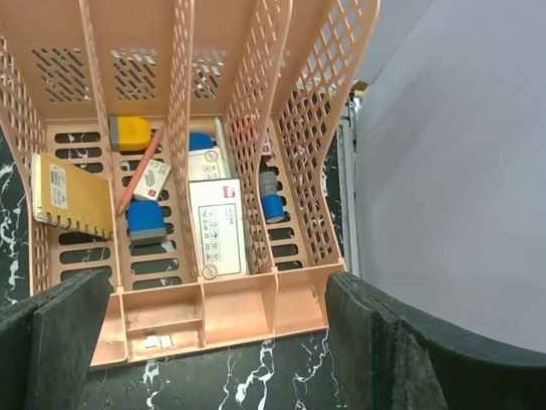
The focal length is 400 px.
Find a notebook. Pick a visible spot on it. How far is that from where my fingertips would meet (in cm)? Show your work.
Where the fingertips would meet: at (213, 278), depth ≈ 14.9 cm
Notebook: at (71, 200), depth ≈ 43.4 cm
Forward = object depth - fingertip depth = 43.4 - 14.9 = 28.5 cm
Right of the fingertips ≈ -17.1 cm
Down from the fingertips ≈ -5.3 cm
Straight-line distance = √(forward² + right² + down²) = √(28.5² + (-17.1)² + (-5.3)²) = 33.7 cm
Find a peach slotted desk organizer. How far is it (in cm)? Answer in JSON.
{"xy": [264, 59], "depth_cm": 38.6}
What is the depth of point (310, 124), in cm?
48.0
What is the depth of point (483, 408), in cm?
6.1
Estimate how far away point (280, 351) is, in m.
0.48
